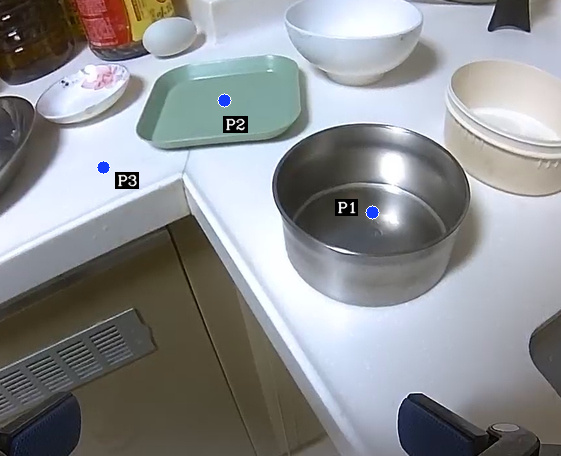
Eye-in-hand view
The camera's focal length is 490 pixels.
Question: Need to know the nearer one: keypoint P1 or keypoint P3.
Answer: keypoint P1

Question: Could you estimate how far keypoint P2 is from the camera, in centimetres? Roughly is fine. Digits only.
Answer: 44

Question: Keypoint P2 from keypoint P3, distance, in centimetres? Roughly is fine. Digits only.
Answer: 13

